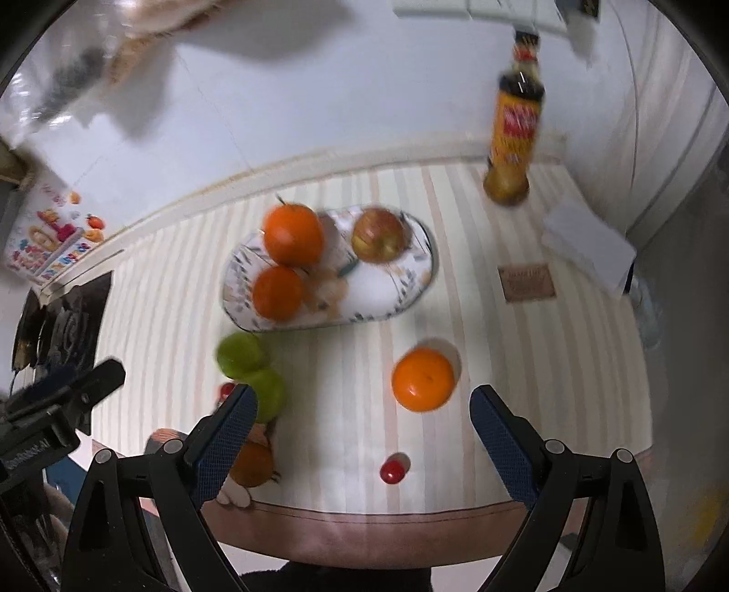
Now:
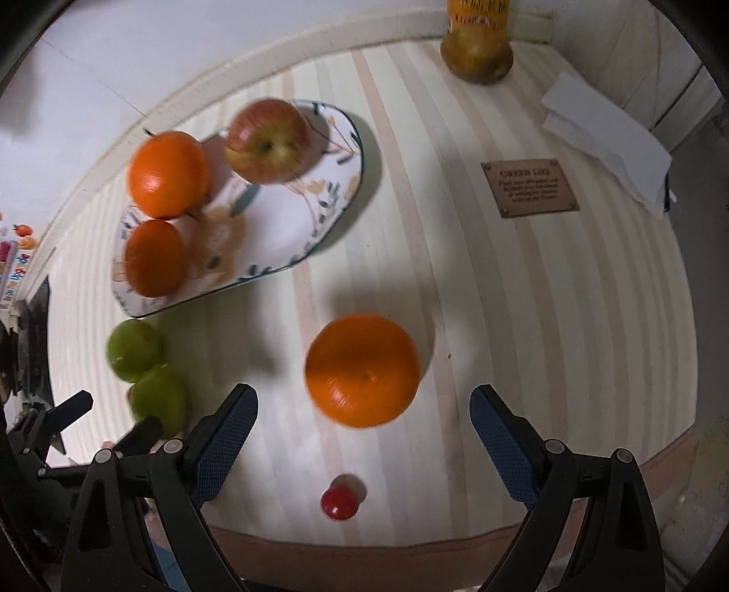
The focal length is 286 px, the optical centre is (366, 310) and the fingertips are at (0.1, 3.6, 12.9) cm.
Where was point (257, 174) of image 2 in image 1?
[370, 258]
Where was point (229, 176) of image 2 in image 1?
[334, 248]
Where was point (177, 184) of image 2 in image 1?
[305, 246]
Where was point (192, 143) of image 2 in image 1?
[316, 218]
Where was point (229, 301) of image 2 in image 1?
[329, 333]
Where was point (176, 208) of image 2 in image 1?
[298, 262]
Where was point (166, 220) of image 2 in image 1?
[291, 268]
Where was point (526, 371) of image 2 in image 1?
[514, 394]
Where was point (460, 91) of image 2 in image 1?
[491, 212]
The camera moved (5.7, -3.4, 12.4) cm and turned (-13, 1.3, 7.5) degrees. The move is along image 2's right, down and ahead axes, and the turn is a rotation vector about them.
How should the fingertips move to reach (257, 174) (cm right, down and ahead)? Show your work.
In image 1: (370, 258)
Lens distortion: too large to triangulate
Depth ≈ 16.6 cm
Right of the camera ≈ -7.3 cm
Down from the camera ≈ -9.1 cm
From the fingertips = (right, down, depth) − fingertips = (-7.3, -9.1, 16.6) − (0.1, 3.6, 12.9) = (-7.4, -12.7, 3.7) cm
Between the fingers? no
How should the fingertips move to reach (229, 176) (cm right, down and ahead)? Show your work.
In image 1: (334, 248)
Lens distortion: too large to triangulate
Depth ≈ 21.1 cm
Right of the camera ≈ -12.1 cm
Down from the camera ≈ -11.8 cm
From the fingertips = (right, down, depth) − fingertips = (-12.1, -11.8, 21.1) − (0.1, 3.6, 12.9) = (-12.2, -15.4, 8.2) cm
Between the fingers? no
